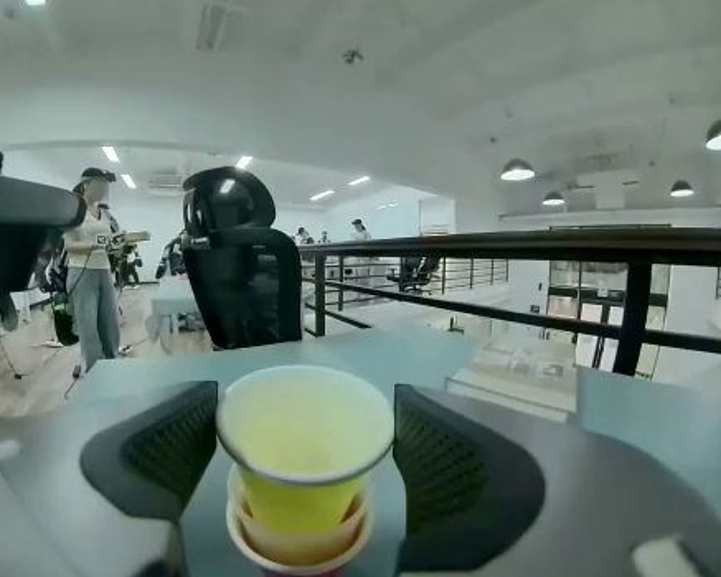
### Report the depth value at pixel (157, 144).
[A] 394 cm [B] 185 cm [C] 842 cm [D] 1796 cm
[B]

### does pixel (221, 368) sit closer to the lens than pixel (248, 290) does
[A] No [B] Yes
[B]

### When you look at this picture and think about how far things are from the camera, which would you say is nearer, pixel (109, 114) or pixel (352, 365)?
[A] pixel (109, 114) [B] pixel (352, 365)
[B]

### If you stretched a string from pixel (221, 368) straight to pixel (352, 365), how long would it be?
[A] 44 cm [B] 24 cm [C] 13 cm [D] 79 cm
[B]

### How far from the camera would you say pixel (271, 46) is?
[A] 104 cm [B] 432 cm [C] 212 cm
[C]

### Report the point-to-point distance between pixel (109, 114) and pixel (271, 46).
[A] 206 cm [B] 96 cm [C] 445 cm [D] 961 cm
[A]

### How far is pixel (469, 98) from where the picture was taken?
[A] 188 cm [B] 105 cm [C] 58 cm [D] 340 cm
[D]

### How far apart, point to point, are pixel (157, 144) and pixel (248, 290)?
[A] 587 cm [B] 126 cm [C] 58 cm [D] 271 cm
[D]

